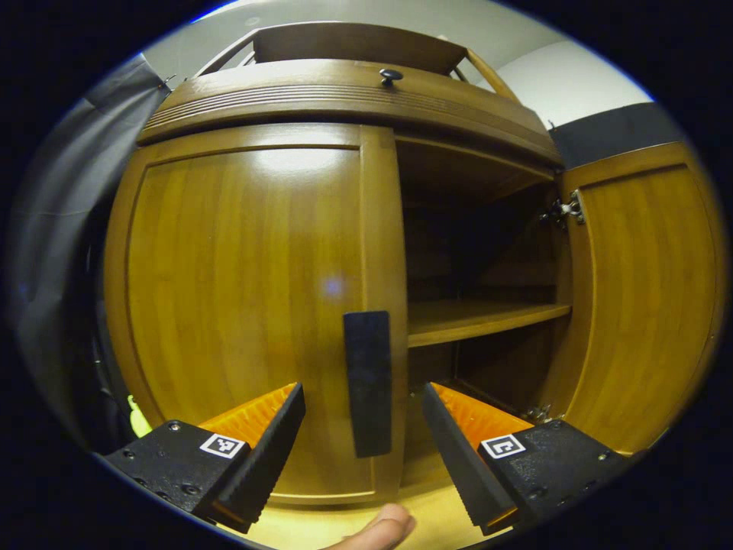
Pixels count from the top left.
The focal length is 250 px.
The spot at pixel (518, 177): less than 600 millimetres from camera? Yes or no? yes
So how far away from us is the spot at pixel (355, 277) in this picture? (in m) 0.173 metres
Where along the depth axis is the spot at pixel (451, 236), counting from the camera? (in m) 0.551 metres
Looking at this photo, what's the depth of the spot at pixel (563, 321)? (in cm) 25.9 centimetres
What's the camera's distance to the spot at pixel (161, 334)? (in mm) 135 millimetres
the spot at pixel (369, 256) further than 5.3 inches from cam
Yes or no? yes
